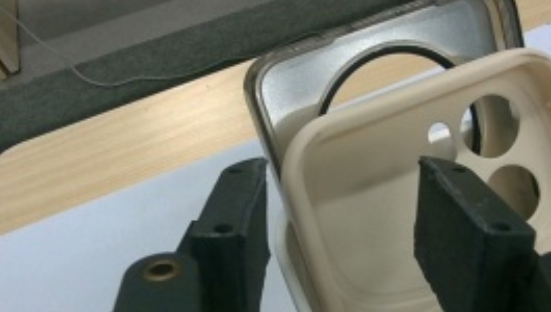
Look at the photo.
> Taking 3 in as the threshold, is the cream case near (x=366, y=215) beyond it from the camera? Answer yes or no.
Yes
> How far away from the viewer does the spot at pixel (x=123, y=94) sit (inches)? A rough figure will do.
55
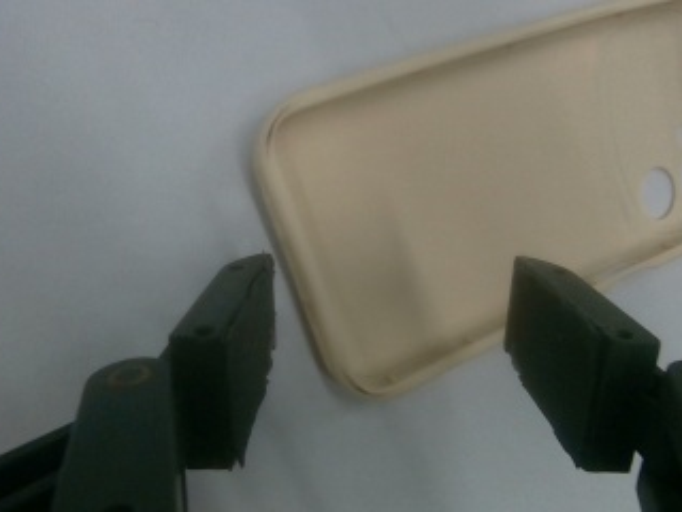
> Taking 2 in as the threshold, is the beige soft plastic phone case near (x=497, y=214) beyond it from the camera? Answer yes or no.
Yes
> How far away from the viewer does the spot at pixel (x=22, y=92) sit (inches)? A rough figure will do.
4
